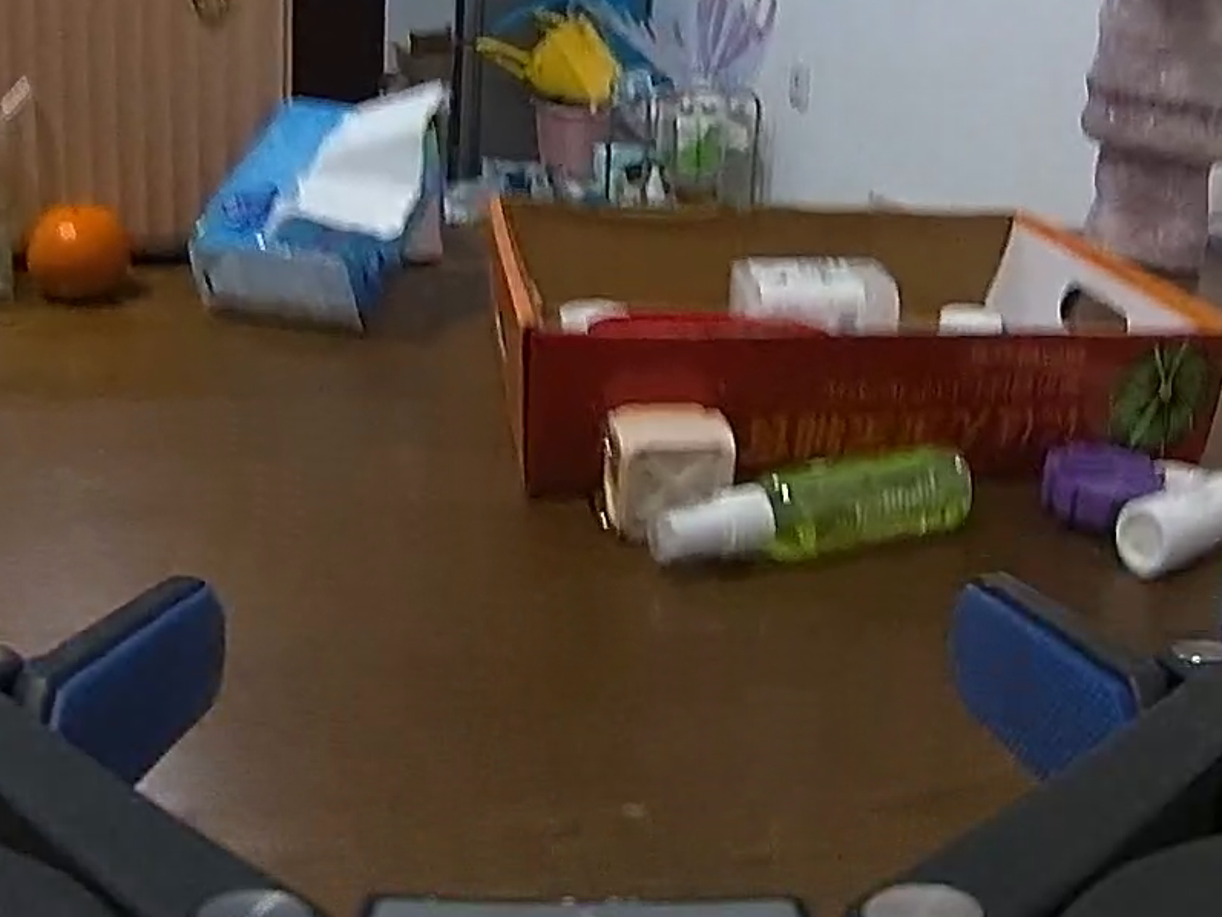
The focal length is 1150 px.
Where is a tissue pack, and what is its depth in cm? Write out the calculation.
Position in the image: (261, 259)
Edge pixels: (206, 209), (440, 209)
Size in the image = 440 - 206 = 234 px
Real size: about 13.1 cm
Distance = focal length * real size / size in the image = 1150 * 13.1 / 234 = 64.4 cm
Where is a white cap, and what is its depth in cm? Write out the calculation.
Position in the image: (738, 523)
Edge pixels: (653, 555), (773, 509)
Size in the image = sqrt((773 - 653)^2 + (555 - 509)^2) = 129 px
Real size: about 4.5 cm
Distance = focal length * real size / size in the image = 1150 * 4.5 / 129 = 40.1 cm
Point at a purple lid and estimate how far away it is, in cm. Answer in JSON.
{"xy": [1087, 482], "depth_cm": 42.5}
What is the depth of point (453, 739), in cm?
30.0
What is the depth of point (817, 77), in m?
2.10
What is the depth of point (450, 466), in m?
0.47
